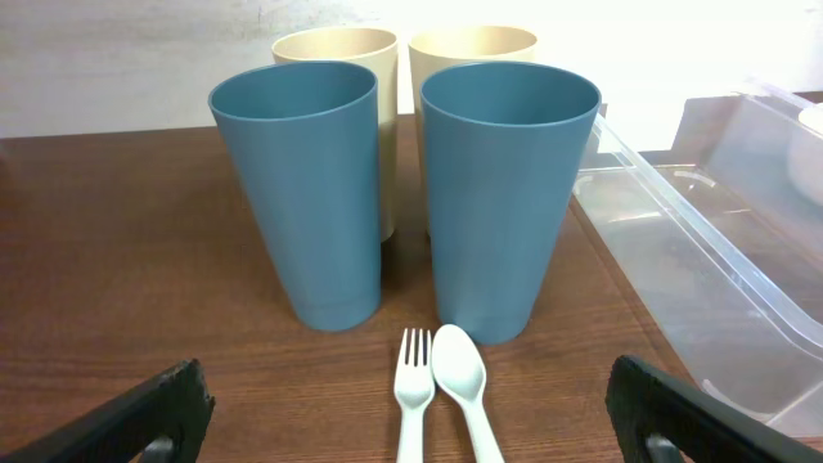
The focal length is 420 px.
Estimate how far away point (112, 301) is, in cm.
33.6
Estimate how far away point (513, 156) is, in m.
0.19
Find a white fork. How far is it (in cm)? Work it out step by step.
Location: (413, 374)
Endpoints: (395, 396), (432, 396)
Apparent size = 432 - 395 = 37 px
Real size ≈ 2.3 cm
Distance = focal length × real size / apparent size = 420 × 2.3 / 37 = 26.1 cm
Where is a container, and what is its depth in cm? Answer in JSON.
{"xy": [659, 192], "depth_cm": 24.5}
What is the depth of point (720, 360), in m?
0.23
